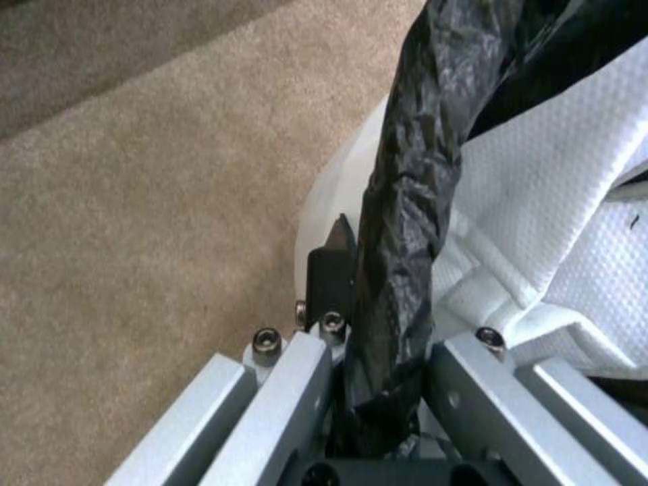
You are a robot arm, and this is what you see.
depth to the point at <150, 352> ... 14.1 inches
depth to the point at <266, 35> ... 20.5 inches
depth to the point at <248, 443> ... 2.5 inches
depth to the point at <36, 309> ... 13.0 inches
